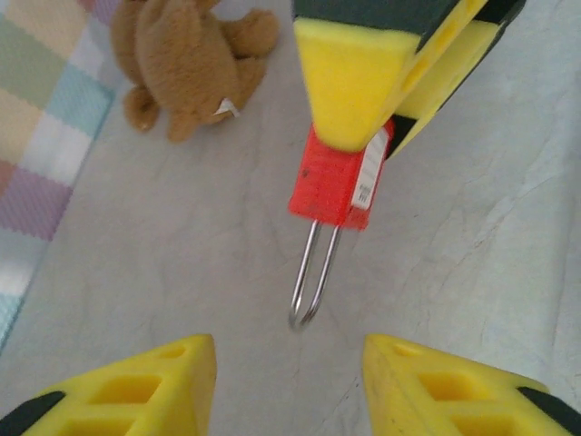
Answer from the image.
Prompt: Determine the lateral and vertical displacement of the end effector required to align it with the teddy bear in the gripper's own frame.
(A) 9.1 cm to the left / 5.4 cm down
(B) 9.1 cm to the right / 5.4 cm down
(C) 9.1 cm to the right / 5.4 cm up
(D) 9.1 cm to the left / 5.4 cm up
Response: D

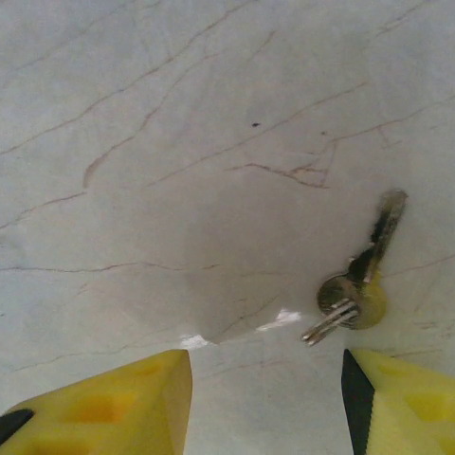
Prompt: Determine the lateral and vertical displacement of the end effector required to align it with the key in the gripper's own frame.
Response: 2.0 cm to the right / 1.9 cm up

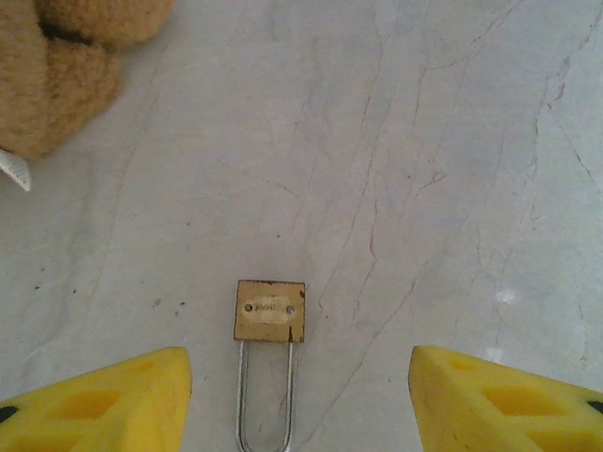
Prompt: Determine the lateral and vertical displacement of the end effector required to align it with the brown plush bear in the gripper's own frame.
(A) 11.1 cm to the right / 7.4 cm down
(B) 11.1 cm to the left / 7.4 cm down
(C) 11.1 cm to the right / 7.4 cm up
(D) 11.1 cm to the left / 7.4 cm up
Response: D

